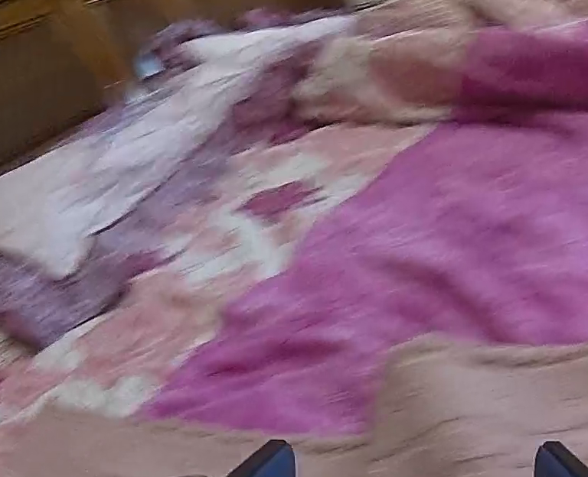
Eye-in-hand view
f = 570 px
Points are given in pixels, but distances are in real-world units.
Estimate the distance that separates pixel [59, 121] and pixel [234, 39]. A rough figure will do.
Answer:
About 40 centimetres
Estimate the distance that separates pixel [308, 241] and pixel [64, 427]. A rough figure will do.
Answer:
About 25 centimetres
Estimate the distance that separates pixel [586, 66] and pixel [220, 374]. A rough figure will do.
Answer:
About 50 centimetres
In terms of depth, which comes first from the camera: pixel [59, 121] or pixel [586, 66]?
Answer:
Pixel [586, 66]
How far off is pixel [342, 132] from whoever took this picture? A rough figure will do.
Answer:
About 71 centimetres
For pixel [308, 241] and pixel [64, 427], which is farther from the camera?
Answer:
Pixel [308, 241]
